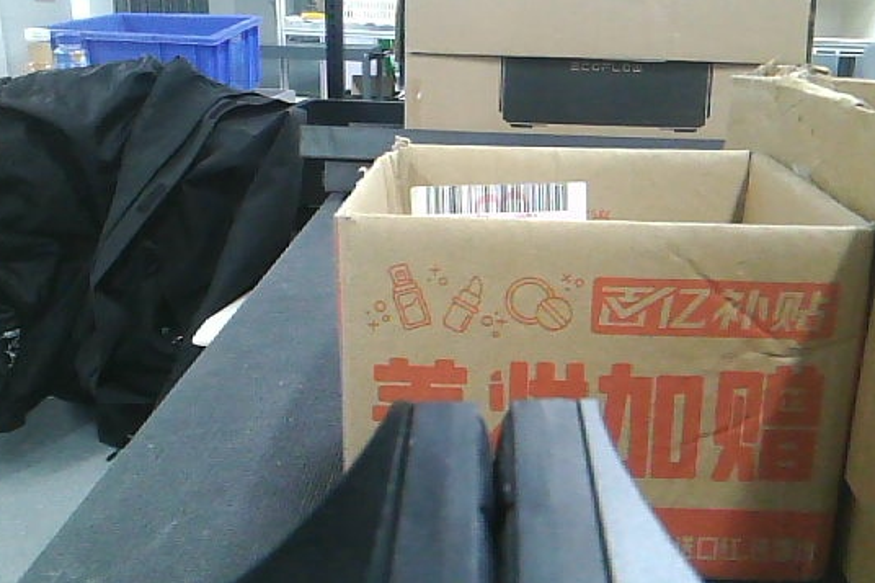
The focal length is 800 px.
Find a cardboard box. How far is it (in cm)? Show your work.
Position in the image: (699, 307)
Endpoints: (341, 328), (854, 376)
Size in the image = √((854 - 341)² + (376 - 328)²) = 515 px
Actual size ≈ 20.2 cm
Depth = focal length × actual size / size in the image = 800 × 20.2 / 515 = 31.4 cm
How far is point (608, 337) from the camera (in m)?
0.313
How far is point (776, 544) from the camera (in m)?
0.333
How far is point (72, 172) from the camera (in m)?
1.075
